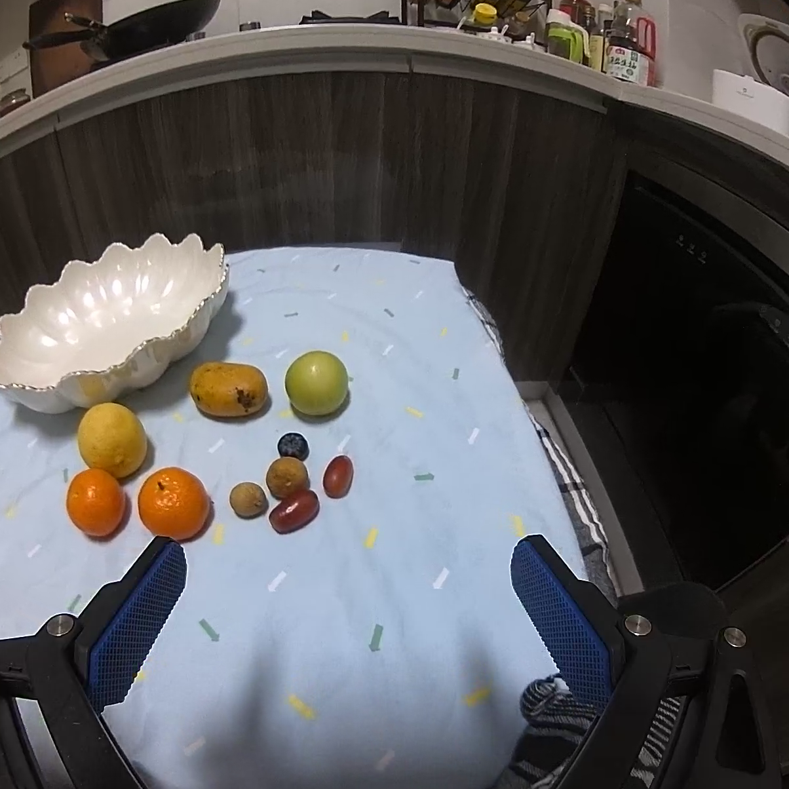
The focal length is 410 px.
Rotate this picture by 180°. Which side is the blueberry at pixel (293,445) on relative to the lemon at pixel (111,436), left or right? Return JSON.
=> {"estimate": "left"}
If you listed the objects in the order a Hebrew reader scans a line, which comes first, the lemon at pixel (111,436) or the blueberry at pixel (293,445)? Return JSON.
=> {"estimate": "the blueberry"}
